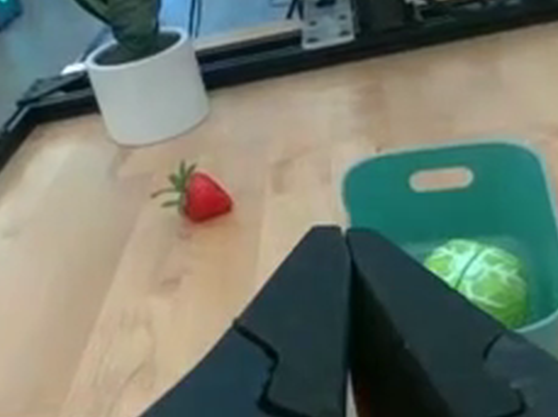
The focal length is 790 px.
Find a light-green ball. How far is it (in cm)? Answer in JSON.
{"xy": [476, 267], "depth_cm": 35.3}
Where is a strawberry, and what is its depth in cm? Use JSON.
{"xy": [201, 198], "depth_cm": 53.2}
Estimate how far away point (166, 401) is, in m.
0.062
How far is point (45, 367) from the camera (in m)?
0.432
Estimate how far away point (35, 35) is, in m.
4.505
